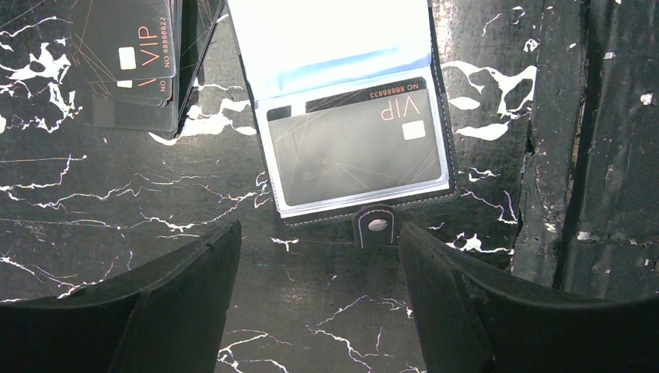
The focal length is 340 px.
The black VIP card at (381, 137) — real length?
85 mm
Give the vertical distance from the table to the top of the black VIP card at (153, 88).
16 mm
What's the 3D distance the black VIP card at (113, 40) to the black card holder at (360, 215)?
162 mm
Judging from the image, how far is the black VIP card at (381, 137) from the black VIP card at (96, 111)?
158 mm
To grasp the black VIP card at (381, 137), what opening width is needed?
53 mm
